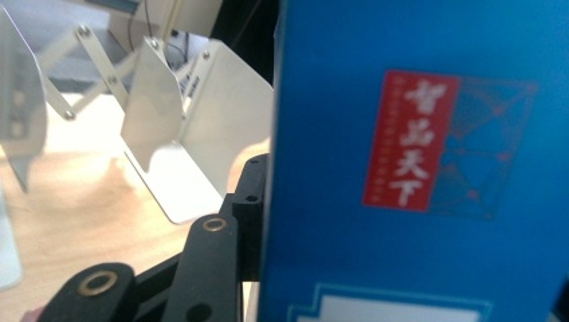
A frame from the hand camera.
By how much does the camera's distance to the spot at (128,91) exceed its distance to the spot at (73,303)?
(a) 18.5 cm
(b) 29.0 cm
b

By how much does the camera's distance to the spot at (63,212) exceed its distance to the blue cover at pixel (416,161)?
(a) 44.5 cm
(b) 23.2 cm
b

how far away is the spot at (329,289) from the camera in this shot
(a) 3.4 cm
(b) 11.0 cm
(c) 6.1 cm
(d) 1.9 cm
c

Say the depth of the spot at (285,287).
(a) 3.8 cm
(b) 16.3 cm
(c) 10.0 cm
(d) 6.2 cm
d

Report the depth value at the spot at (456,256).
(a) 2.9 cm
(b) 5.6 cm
b

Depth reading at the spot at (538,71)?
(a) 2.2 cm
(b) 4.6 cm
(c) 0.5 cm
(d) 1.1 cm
b

